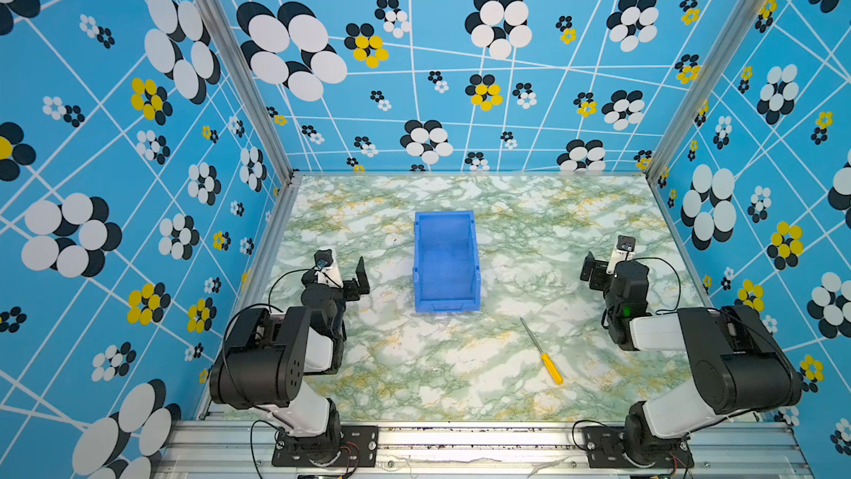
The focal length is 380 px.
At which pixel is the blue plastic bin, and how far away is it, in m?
(445, 258), 1.027 m
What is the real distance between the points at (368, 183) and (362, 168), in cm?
8.3
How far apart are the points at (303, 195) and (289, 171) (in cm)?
12.7
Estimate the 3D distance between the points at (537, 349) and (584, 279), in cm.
20.0
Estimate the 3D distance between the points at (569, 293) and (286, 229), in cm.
79.8
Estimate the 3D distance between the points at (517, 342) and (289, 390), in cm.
55.8
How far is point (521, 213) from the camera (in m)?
1.126
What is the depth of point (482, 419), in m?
0.789
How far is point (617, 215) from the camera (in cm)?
111.9
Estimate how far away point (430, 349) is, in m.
0.878
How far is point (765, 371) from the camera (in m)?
0.455
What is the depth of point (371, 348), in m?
0.879
